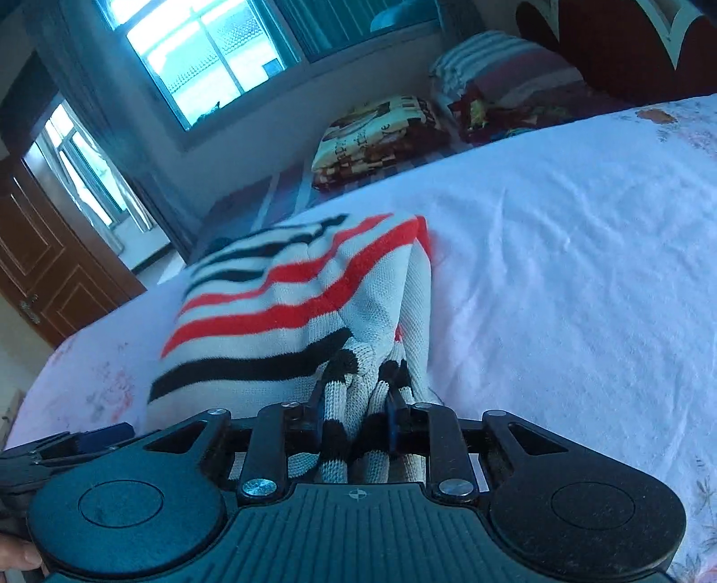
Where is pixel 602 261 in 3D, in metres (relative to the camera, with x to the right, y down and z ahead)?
(0.166, -0.034, 0.182)

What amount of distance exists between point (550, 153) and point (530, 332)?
244 millimetres

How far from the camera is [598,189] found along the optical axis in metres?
0.224

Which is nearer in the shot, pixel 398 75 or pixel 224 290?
pixel 224 290

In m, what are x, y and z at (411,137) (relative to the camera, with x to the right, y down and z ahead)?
(0.173, -0.582, 1.004)

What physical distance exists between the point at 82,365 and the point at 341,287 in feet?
1.879

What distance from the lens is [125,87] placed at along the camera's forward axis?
1.180 meters

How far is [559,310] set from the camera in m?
0.177

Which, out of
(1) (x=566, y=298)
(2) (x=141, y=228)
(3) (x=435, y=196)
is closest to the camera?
(1) (x=566, y=298)

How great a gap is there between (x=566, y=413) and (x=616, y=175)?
0.242 m

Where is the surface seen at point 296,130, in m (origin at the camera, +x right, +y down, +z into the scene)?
(-0.333, -0.945, 1.543)

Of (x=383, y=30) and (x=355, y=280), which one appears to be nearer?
(x=355, y=280)

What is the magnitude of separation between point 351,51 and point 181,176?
1.162 m

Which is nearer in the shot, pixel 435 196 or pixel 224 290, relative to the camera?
pixel 224 290

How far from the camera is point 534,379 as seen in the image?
0.158 m

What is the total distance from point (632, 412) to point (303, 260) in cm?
23.4

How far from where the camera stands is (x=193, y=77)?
1.382m

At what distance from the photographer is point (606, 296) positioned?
6.52 inches

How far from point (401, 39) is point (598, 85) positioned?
0.975 meters

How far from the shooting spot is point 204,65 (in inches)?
53.05

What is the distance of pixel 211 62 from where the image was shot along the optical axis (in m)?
1.346

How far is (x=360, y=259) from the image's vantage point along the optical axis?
0.702 feet

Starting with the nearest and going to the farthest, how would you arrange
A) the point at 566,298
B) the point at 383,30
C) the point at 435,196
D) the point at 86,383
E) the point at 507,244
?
the point at 566,298
the point at 507,244
the point at 435,196
the point at 86,383
the point at 383,30
